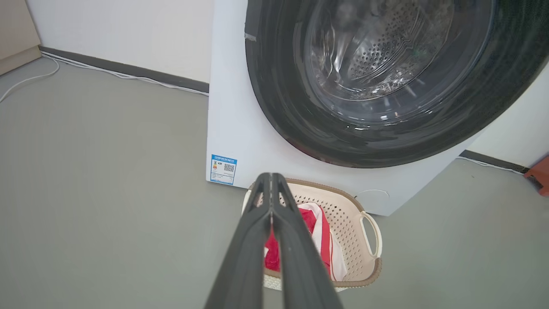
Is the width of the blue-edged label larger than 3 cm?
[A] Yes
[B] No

[A]

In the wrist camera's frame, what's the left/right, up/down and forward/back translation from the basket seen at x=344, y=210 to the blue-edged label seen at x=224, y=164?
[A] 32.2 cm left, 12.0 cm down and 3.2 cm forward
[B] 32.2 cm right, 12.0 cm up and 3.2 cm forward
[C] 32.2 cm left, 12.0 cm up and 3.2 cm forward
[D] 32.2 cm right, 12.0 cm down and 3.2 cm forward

[C]

